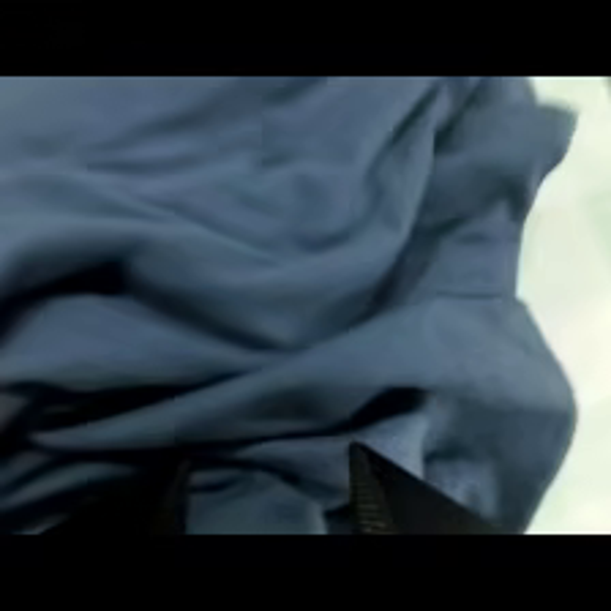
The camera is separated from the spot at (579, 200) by 25.7 centimeters.
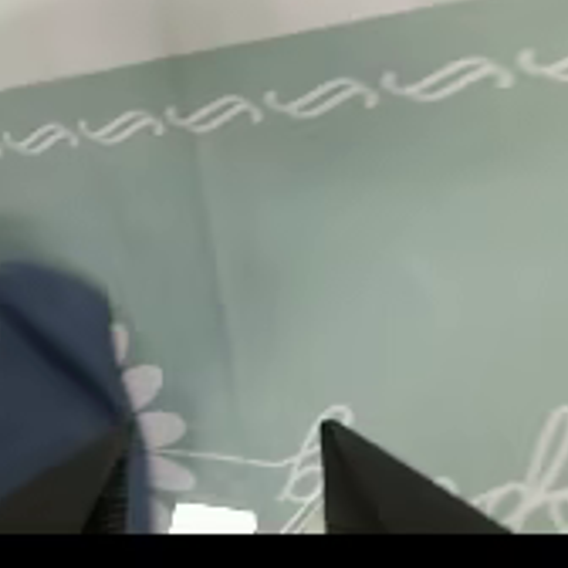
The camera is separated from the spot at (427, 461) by 24.9 centimeters.
